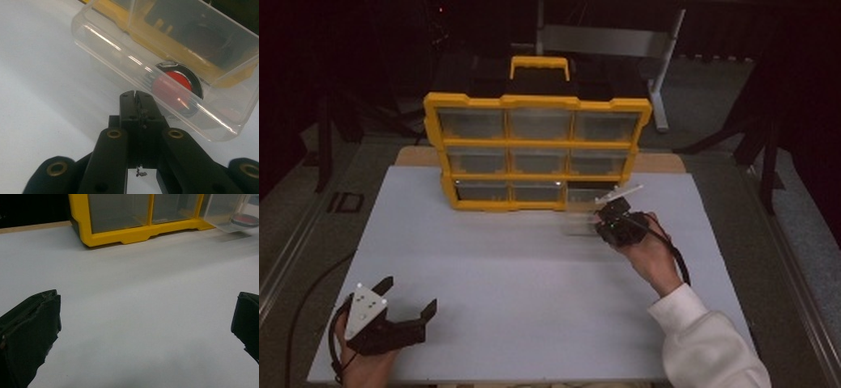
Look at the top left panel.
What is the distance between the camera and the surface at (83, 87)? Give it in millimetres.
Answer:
Around 201 mm.
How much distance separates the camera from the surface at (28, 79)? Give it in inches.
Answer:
The depth is 7.6 in.
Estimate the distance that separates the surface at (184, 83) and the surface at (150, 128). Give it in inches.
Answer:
About 4.5 in, straight-line.
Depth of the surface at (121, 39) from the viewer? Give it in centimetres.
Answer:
23.1 cm or so.
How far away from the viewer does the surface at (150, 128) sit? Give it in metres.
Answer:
It's about 0.081 m away.
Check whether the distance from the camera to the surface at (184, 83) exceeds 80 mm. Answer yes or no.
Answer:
yes
